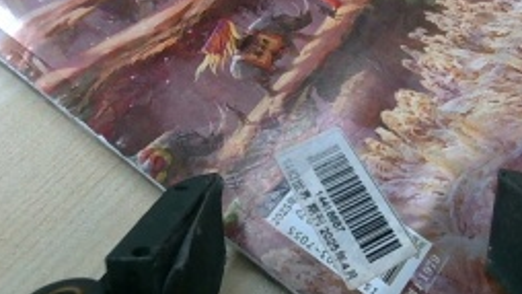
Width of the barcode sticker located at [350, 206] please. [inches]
Maybe 0.8in.
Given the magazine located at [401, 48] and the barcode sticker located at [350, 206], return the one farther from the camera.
Probably the magazine.
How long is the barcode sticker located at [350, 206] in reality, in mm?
Around 40mm long.
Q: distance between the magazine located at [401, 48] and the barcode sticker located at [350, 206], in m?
approx 0.056m
